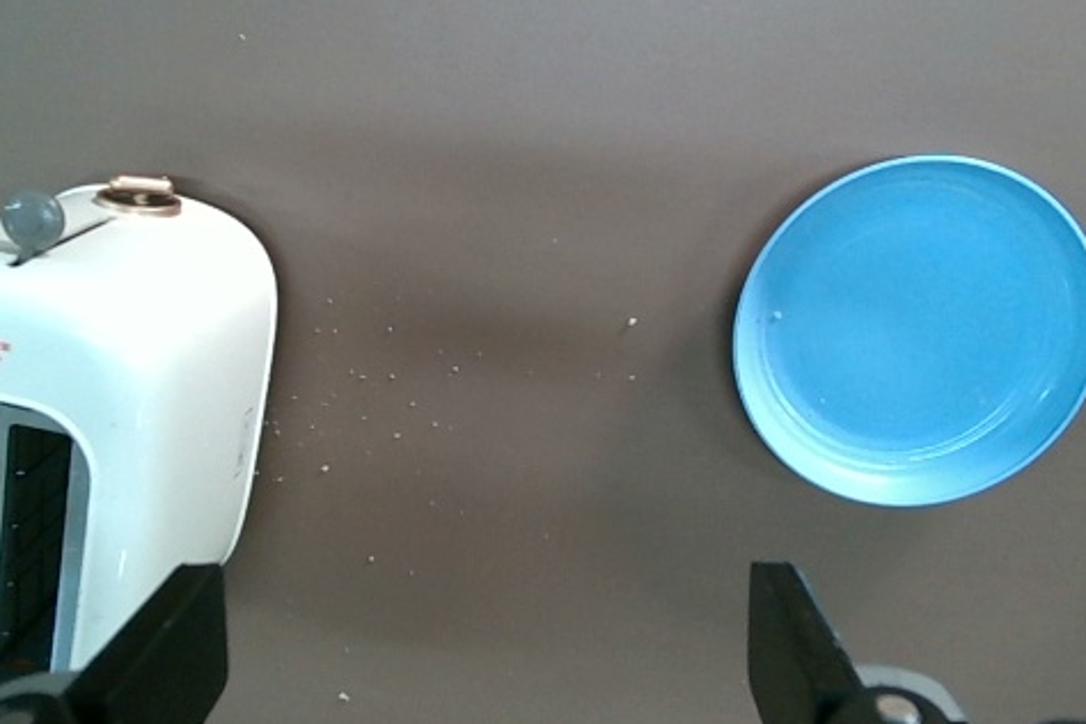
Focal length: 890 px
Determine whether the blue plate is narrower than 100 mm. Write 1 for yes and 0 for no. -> 0
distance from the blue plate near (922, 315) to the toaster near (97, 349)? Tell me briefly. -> Straight line: 409 mm.
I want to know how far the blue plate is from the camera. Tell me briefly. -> Maybe 490 mm.
